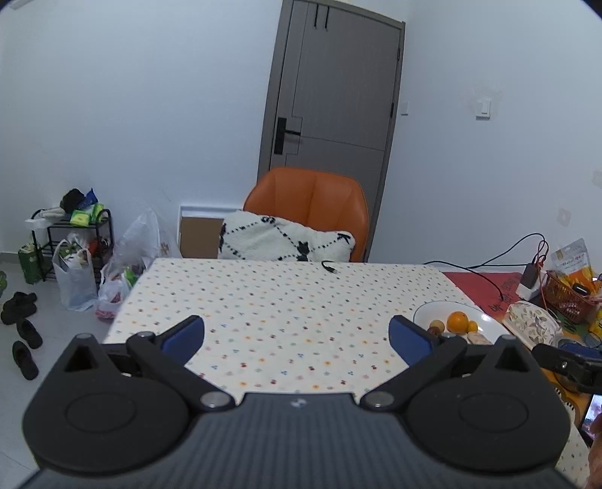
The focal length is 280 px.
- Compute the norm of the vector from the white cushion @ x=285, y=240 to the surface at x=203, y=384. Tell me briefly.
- Straight line: 0.921 meters.
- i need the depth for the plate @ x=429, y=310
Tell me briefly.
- About 0.458 meters from the camera.
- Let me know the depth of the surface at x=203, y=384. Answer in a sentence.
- The camera is 0.065 meters from the surface at x=203, y=384.
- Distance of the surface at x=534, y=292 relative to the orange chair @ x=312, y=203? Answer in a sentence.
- They're about 0.877 meters apart.
